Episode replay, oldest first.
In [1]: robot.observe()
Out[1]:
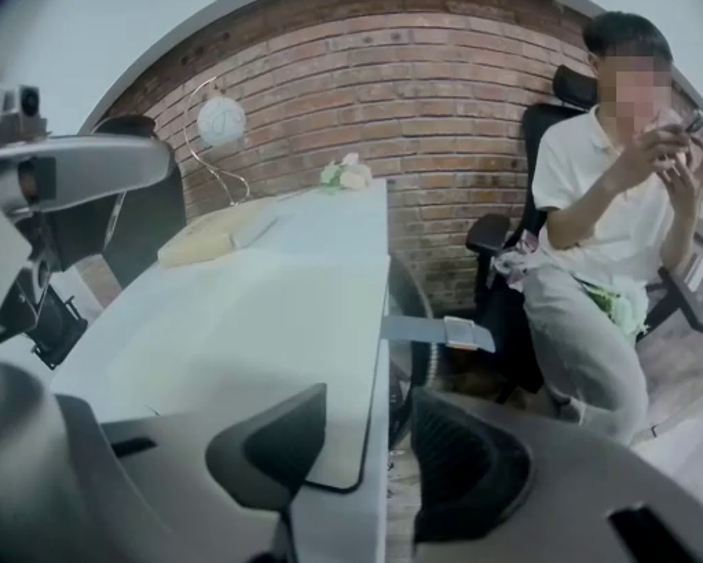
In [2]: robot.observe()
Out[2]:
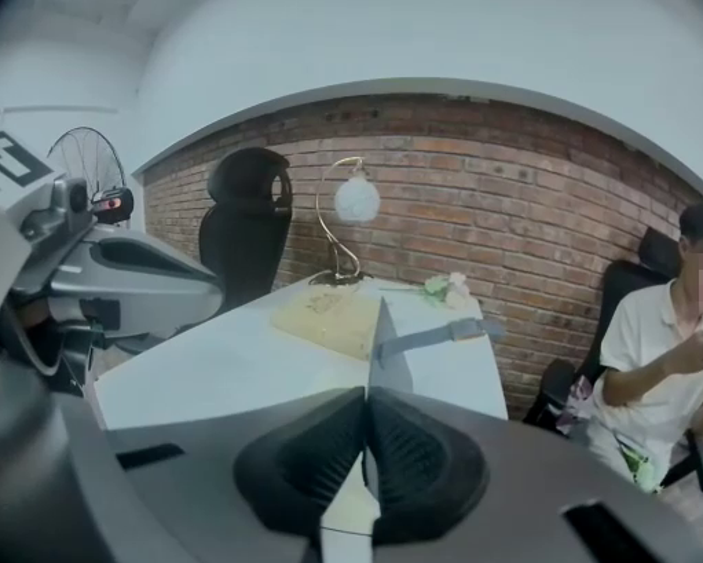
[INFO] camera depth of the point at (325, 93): 615 millimeters
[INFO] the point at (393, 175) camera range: 694 millimeters
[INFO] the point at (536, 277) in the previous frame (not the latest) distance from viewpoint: 387 millimeters
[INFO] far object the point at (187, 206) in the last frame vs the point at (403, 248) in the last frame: the point at (187, 206) in the last frame
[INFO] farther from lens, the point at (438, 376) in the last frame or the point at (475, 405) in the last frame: the point at (438, 376) in the last frame
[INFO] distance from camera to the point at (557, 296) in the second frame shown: 551 millimeters
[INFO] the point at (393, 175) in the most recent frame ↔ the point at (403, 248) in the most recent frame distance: 272 millimeters
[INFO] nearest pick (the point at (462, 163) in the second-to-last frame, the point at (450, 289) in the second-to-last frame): the point at (462, 163) in the second-to-last frame
